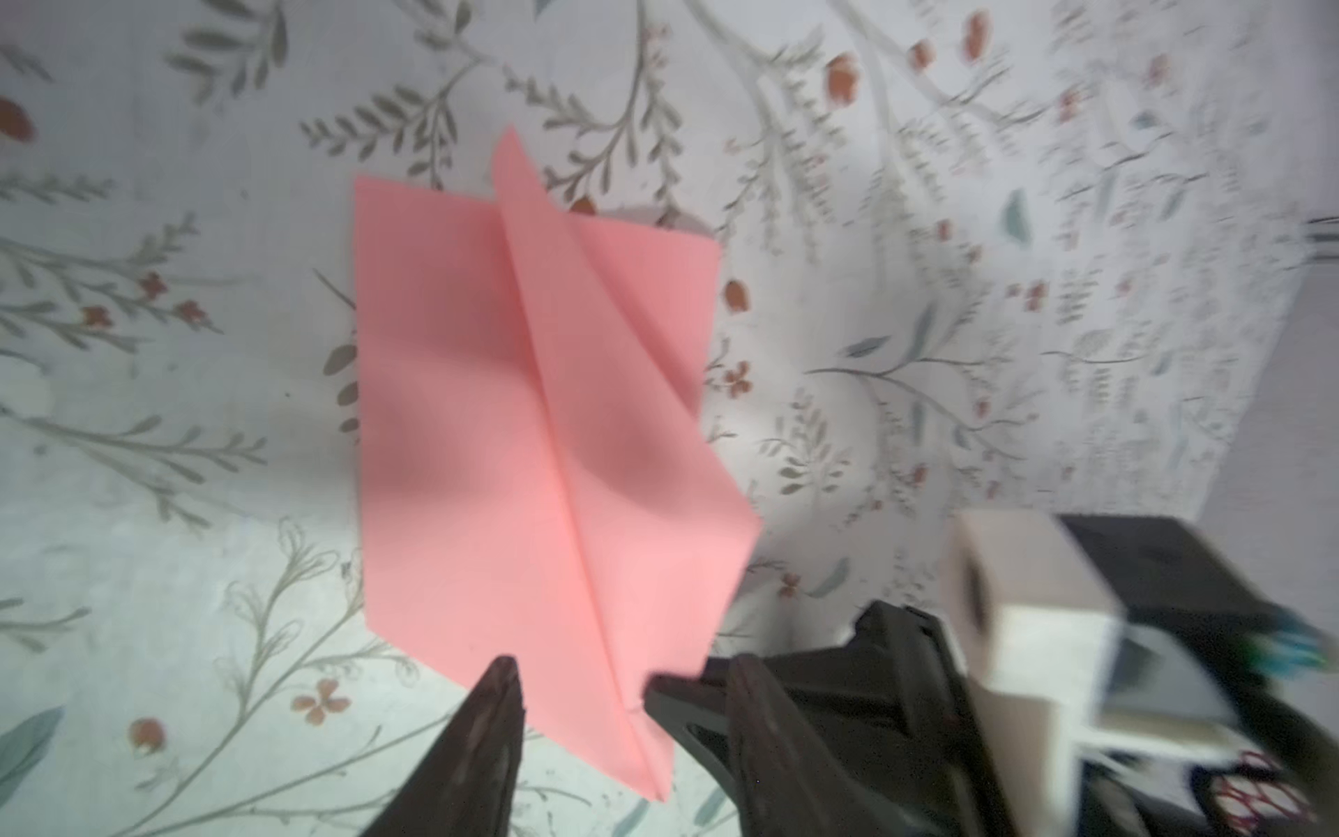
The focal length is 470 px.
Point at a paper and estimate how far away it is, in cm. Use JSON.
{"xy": [560, 521], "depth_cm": 14.0}
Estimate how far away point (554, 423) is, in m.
0.126
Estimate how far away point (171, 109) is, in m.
0.085
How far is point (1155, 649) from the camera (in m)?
0.090
